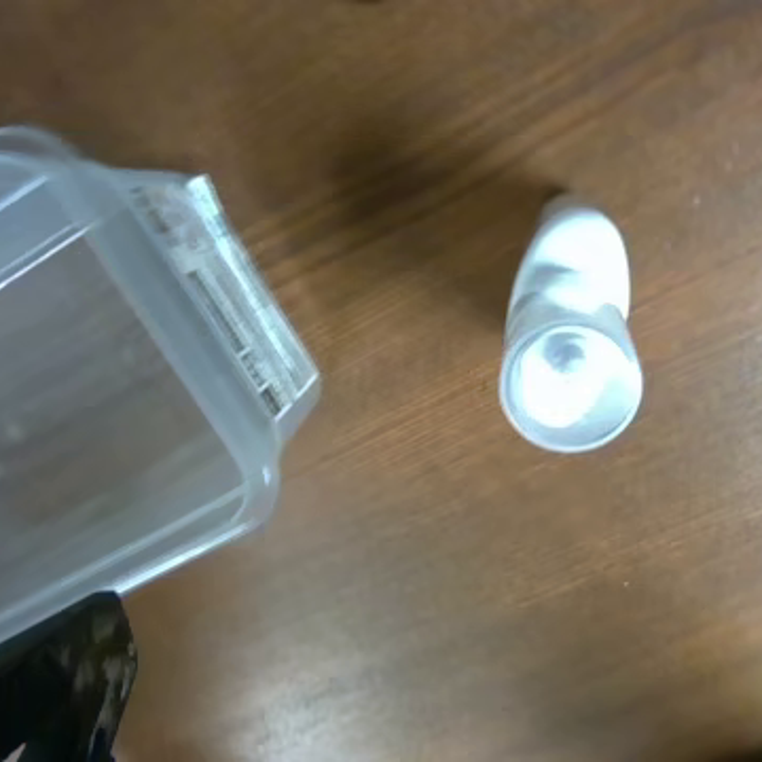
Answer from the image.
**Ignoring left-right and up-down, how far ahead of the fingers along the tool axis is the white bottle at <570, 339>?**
6.3 cm.

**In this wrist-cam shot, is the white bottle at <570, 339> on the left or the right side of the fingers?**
Right.

